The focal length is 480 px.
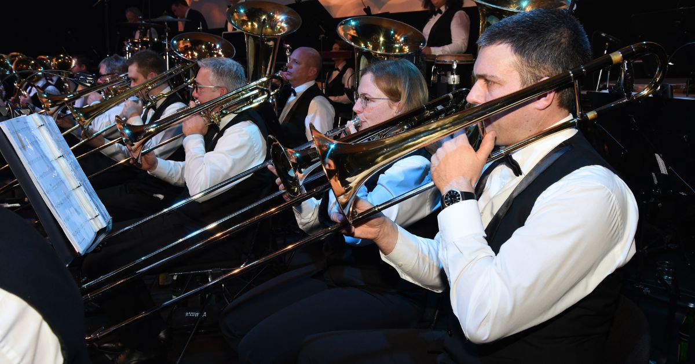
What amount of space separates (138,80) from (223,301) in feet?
7.26

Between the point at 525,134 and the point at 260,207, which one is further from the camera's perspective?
the point at 260,207

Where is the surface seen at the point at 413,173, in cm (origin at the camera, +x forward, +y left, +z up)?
(219, -30, 4)

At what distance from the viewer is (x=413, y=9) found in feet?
23.7

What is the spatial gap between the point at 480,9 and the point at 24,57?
6.01 metres

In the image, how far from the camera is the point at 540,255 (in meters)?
1.20

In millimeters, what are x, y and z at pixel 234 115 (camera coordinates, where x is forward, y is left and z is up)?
(3201, 754, 448)

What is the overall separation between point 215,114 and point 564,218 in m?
2.46

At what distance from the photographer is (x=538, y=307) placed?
4.00 feet

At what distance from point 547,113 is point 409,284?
92 cm

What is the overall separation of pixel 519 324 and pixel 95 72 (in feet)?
31.1

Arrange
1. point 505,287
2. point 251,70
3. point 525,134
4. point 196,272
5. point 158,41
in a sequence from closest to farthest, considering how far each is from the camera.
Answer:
point 505,287, point 525,134, point 196,272, point 251,70, point 158,41

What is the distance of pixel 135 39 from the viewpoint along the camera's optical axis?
7738 millimetres

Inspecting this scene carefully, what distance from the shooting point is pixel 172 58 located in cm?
688

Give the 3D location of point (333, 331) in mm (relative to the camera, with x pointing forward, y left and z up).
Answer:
(1847, 53, -576)

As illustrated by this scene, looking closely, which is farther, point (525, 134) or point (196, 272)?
point (196, 272)

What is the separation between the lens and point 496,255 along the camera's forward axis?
55.5 inches

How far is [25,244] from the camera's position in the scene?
36.0 inches

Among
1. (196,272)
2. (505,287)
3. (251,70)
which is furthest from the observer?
(251,70)

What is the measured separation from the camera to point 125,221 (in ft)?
10.7

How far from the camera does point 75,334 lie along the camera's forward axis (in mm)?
932

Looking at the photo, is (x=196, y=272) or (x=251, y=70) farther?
(x=251, y=70)

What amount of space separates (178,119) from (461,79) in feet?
8.77
